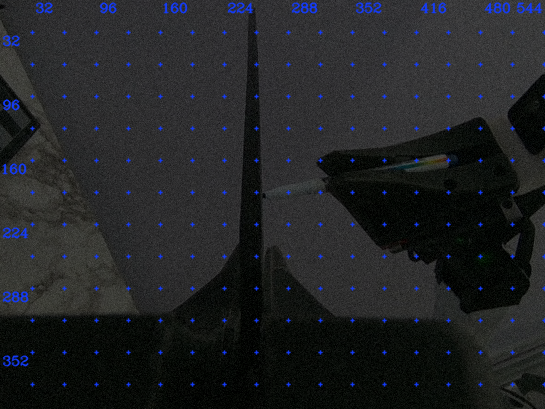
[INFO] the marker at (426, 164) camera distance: 0.235 m
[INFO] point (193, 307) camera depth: 0.084 m
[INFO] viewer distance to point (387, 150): 0.235 m
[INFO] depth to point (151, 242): 0.721 m
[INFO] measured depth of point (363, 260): 0.720 m
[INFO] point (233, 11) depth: 0.694 m
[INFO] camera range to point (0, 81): 0.537 m
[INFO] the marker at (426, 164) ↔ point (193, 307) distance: 0.198 m
